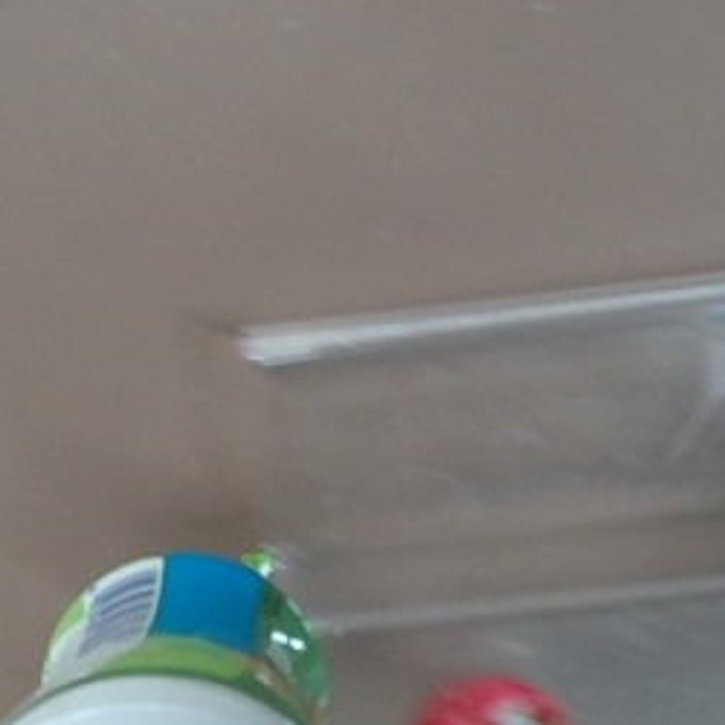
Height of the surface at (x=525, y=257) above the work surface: 0 centimetres
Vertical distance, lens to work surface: 41 centimetres
